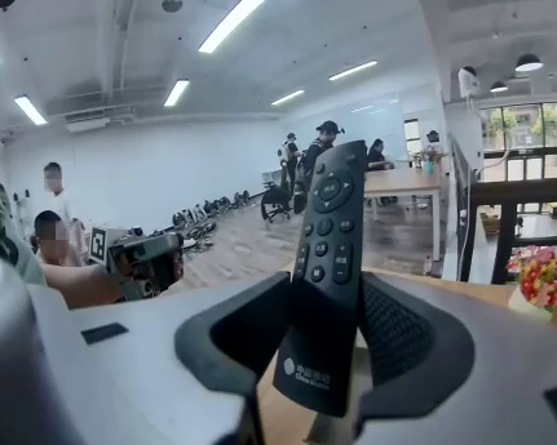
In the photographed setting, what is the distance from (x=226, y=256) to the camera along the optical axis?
3006mm

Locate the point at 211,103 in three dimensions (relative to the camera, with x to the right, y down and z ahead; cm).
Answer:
(-203.8, -319.9, 486.3)

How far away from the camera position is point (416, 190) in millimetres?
1345

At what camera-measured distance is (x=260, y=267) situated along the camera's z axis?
245.7 cm

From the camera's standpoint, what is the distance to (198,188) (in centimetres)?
537.3

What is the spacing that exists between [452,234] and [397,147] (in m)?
3.48

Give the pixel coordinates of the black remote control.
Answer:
(330, 240)

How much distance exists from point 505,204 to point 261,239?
310.7 centimetres

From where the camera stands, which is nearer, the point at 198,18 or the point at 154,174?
the point at 198,18

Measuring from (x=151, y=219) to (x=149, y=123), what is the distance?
2.41m

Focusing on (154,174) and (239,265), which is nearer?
(239,265)

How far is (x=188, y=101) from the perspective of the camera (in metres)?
4.53

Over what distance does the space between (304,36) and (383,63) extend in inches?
89.57

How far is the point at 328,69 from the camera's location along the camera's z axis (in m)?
4.25

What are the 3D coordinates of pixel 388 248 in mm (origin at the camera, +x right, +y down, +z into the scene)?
(1206, 334, 1984)

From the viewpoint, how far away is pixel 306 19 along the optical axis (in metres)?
2.34

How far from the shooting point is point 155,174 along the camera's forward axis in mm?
4683

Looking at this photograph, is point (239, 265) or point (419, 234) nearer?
point (419, 234)
